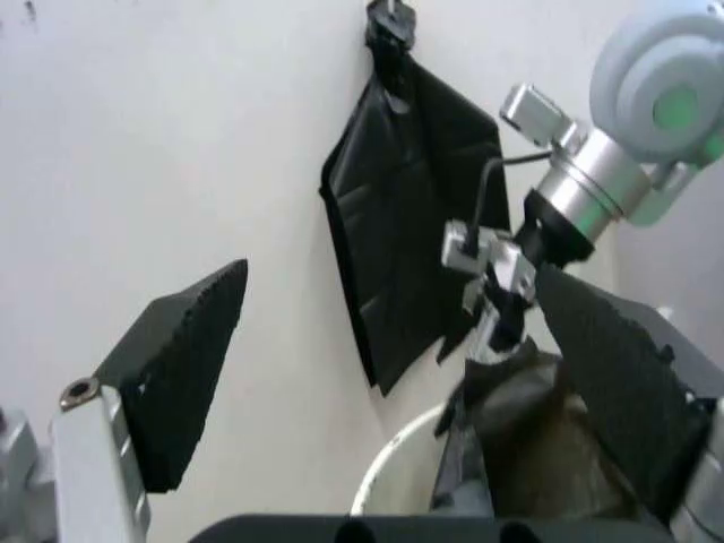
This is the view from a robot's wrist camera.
**What's the range from the camera to pixel [438, 333]? Tell me briefly.**
Pixel [438, 333] lies at roughly 64.5 centimetres from the camera.

**Need depth of pixel [26, 135] from the camera. Tell me briefly.**
The z-distance from the camera to pixel [26, 135] is 41.0 centimetres.

**What is the Euclidean distance between pixel [26, 135] and pixel [438, 333]? Tell me briefly.**
Going straight from pixel [26, 135] to pixel [438, 333] covers 59.6 centimetres.

**Ranking pixel [336, 324] and pixel [27, 351] by distance from the camera, which comes out farther? Tell me briefly.**
Between pixel [27, 351] and pixel [336, 324], the one that lies farther from the camera is pixel [336, 324].

